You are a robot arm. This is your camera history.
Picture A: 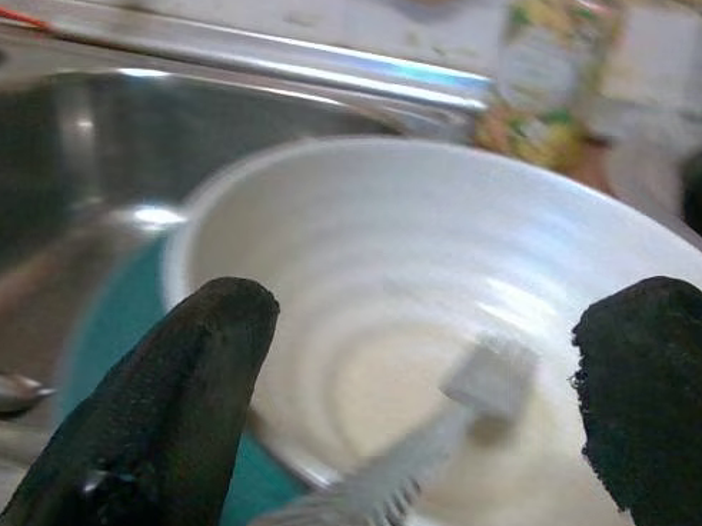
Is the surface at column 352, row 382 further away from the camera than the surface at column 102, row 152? no
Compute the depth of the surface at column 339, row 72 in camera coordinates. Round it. about 52 centimeters
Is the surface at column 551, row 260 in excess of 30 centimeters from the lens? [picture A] no
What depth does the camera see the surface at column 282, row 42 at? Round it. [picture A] about 55 centimeters
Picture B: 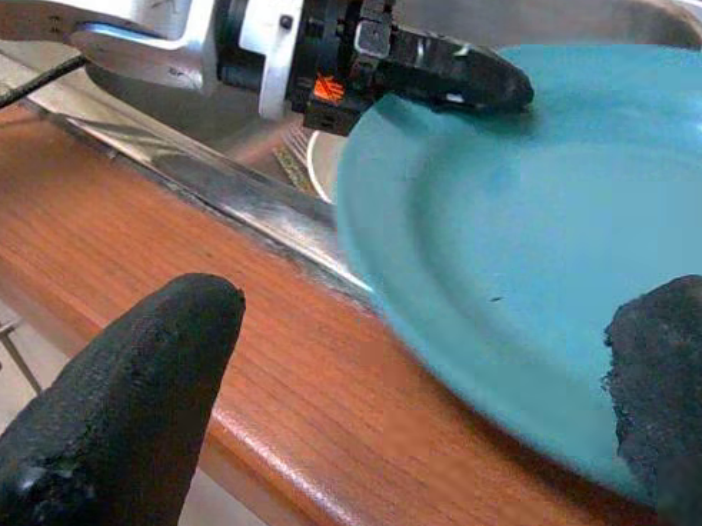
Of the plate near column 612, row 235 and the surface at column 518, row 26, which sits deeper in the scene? the surface at column 518, row 26
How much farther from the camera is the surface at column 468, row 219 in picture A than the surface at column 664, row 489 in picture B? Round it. 14 centimeters
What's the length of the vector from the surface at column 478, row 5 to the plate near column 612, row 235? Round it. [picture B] about 39 centimeters
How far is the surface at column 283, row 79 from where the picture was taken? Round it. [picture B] about 22 centimeters
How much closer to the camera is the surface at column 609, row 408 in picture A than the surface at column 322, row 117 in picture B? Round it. 15 centimeters
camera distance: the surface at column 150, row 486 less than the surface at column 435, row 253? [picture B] yes
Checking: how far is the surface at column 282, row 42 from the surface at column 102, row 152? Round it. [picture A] about 19 centimeters
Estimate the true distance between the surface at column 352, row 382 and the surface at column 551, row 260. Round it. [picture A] about 8 centimeters
